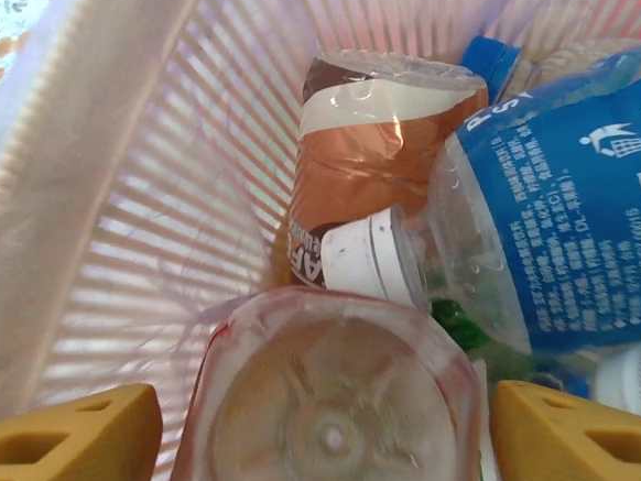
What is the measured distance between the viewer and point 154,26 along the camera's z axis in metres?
0.106

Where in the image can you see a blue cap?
(492, 61)

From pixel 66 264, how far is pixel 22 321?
0.015m

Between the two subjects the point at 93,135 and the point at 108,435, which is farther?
the point at 93,135

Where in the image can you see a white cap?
(366,253)

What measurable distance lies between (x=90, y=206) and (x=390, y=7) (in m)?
0.145

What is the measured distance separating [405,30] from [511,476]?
17.6 cm

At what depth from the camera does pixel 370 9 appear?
179mm

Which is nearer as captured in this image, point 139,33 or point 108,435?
point 108,435

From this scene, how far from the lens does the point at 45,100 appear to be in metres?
0.084

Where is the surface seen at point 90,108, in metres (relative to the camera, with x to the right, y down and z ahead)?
(-0.050, -0.029, 0.094)

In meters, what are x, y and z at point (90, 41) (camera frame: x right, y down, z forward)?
(-0.048, -0.042, 0.091)

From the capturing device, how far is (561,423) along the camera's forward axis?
0.071m

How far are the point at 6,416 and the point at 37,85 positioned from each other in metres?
0.066

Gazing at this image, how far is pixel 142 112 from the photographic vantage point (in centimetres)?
11.0

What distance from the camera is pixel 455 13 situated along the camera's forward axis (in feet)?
0.608

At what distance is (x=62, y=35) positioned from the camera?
0.084m

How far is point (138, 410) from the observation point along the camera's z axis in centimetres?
8.4
